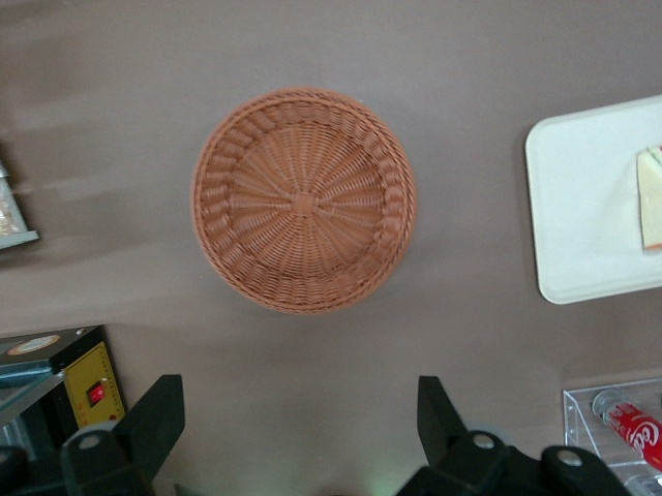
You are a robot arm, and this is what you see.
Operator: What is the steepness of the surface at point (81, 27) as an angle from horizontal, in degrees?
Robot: 0
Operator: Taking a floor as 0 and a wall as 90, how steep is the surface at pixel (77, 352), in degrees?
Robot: 89
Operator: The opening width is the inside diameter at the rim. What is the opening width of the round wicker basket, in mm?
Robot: 274
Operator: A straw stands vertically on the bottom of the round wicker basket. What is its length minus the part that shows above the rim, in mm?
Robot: 47
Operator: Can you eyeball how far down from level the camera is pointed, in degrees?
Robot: 79
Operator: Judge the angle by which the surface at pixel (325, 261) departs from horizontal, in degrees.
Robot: 2
